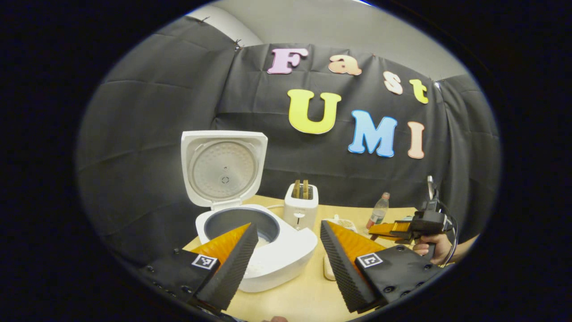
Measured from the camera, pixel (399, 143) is 0.795 meters away.
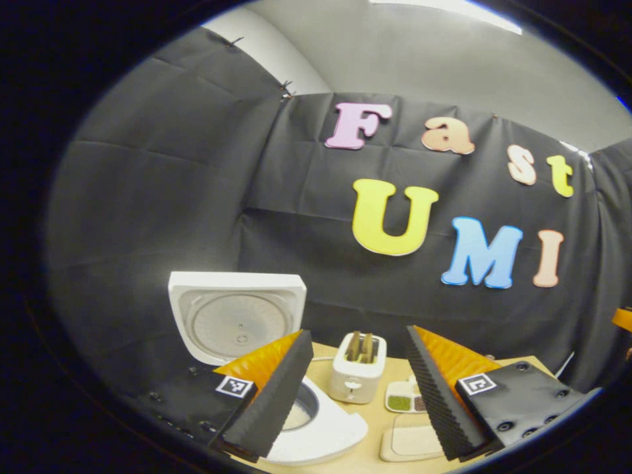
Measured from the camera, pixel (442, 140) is 0.756 meters away.
